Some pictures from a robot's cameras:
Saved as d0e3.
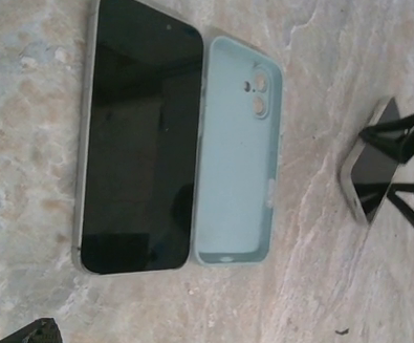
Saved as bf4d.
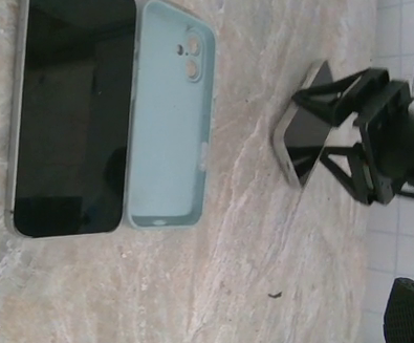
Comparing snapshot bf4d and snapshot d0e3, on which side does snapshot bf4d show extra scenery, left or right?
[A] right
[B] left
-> [A]
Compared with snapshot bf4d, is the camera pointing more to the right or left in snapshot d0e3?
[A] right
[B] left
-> [B]
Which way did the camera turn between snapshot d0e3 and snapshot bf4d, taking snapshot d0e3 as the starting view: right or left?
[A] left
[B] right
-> [B]
